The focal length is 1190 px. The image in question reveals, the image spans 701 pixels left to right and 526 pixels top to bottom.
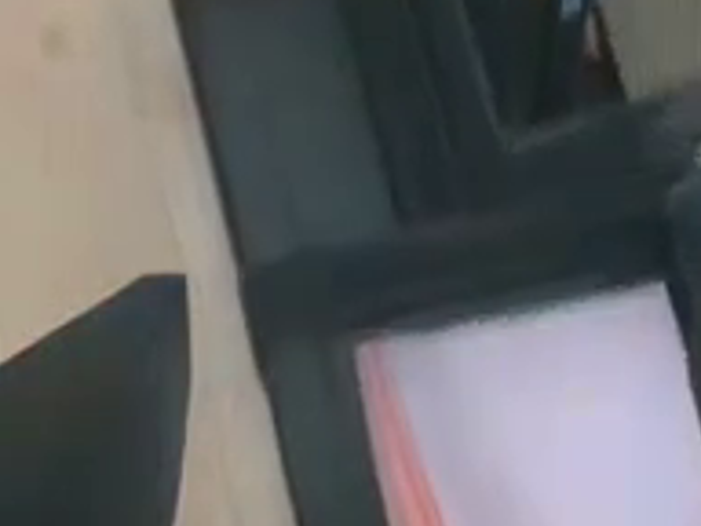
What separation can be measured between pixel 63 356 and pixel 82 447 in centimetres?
1.0

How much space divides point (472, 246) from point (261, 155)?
0.200 feet

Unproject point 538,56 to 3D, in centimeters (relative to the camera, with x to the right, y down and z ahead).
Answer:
(4.2, -4.6, 26.1)

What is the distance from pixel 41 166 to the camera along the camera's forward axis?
0.971 ft

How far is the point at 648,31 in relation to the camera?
0.26 m

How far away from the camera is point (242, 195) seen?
28.9cm

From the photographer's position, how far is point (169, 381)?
10.8 centimetres

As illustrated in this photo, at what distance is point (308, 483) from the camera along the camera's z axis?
0.28 meters

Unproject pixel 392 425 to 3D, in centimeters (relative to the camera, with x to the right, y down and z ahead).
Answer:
(0.9, 3.7, 27.3)

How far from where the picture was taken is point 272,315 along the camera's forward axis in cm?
27.5

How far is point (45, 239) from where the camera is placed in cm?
29.2

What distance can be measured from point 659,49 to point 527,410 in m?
0.09

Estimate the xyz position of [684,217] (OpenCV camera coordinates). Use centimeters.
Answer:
(7.8, -1.1, 27.8)

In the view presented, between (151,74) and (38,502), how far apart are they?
238 mm

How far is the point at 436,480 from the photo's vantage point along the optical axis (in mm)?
269

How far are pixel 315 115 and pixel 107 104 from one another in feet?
0.18

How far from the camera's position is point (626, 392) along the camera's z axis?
0.28m
